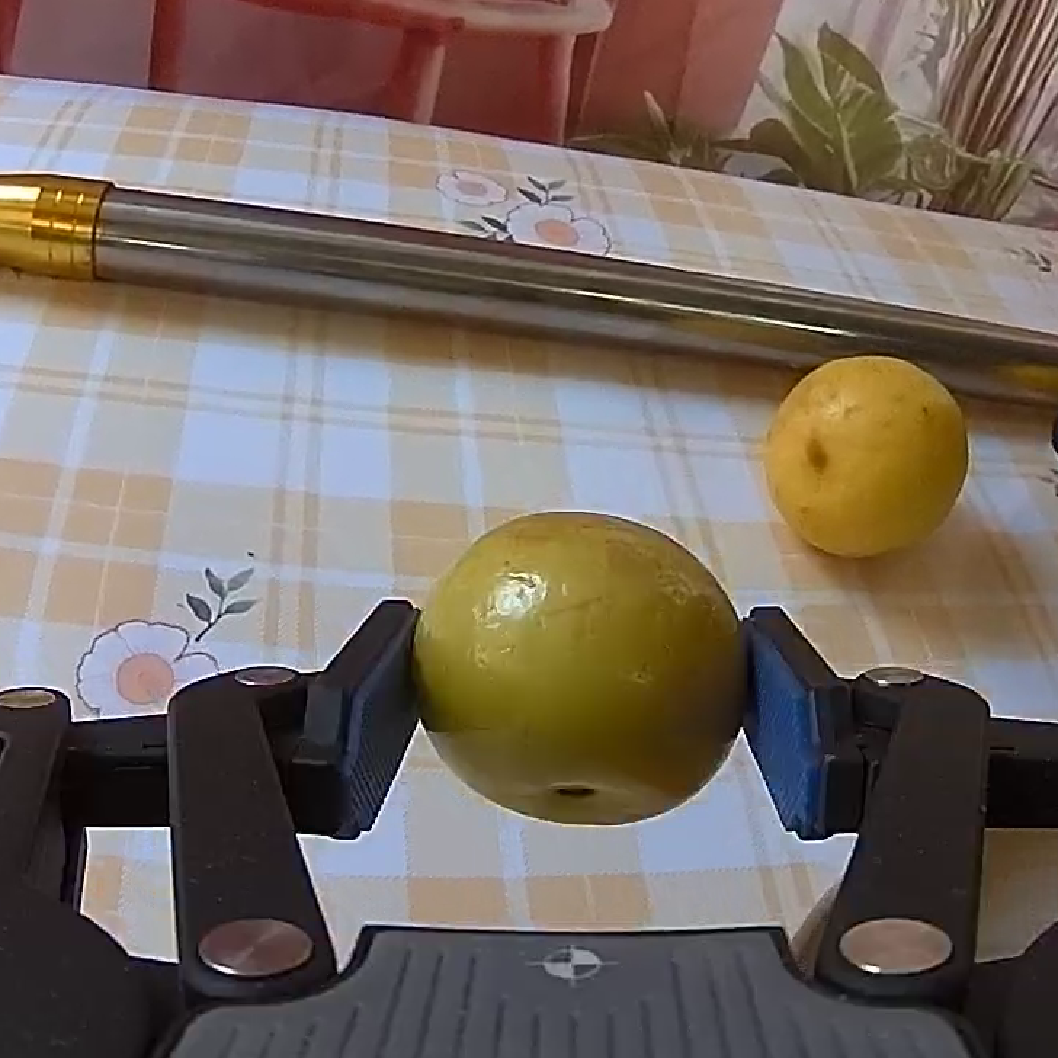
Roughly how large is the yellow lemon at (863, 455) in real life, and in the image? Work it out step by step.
Physical size: about 5.6 cm
Endpoints: (764, 470), (967, 441)
Size in the image = sqrt((967 - 764)^2 + (470 - 441)^2) = 205 px
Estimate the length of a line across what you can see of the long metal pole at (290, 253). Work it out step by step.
Physical size: about 2.8 cm
Endpoints: (284, 303), (296, 211)
Size in the image = sqrt((296 - 284)^2 + (303 - 211)^2) = 93 px
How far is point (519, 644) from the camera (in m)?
0.119
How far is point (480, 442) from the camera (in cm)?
30.3
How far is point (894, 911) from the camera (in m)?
0.064
